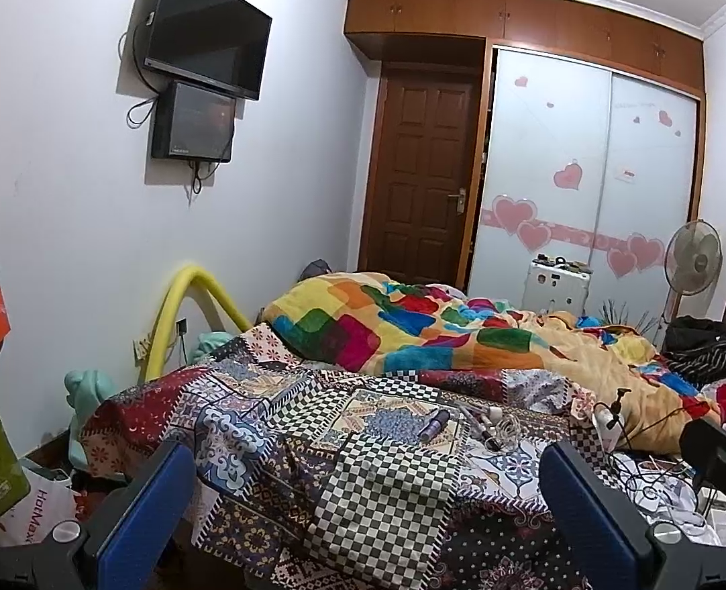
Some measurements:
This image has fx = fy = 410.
less depth (the surface at (577,129) vs the surface at (441,197)) = surface at (577,129)
the surface at (70,181) depth (meters) = 0.99
camera range gap the surface at (401,68) over the surface at (277,145) (meters) = 0.93
